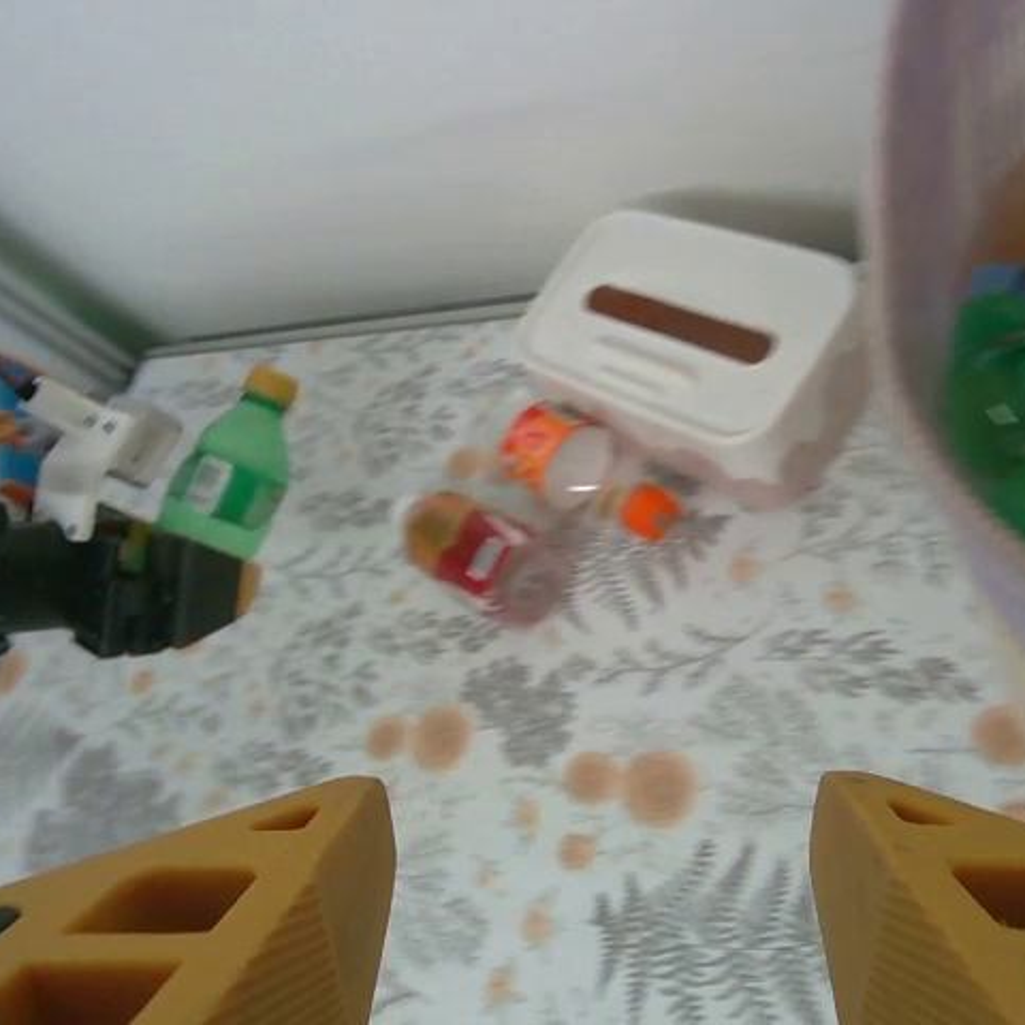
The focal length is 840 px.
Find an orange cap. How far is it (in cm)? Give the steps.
Pixel: (650, 511)
Edge pixels: (627, 500), (672, 523)
Apparent size = sqrt((672 - 627)^2 + (523 - 500)^2) = 51 px
Actual size: about 2.9 cm
Depth = focal length * actual size / apparent size = 840 * 2.9 / 51 = 47.8 cm
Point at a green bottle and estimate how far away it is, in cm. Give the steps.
Pixel: (227, 490)
Edge pixels: (204, 542), (278, 372)
Apparent size = sqrt((278 - 204)^2 + (542 - 372)^2) = 185 px
Actual size: about 11.0 cm
Depth = focal length * actual size / apparent size = 840 * 11.0 / 185 = 49.9 cm
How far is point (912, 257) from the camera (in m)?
0.19
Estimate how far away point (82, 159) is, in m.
0.68
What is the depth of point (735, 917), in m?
0.41
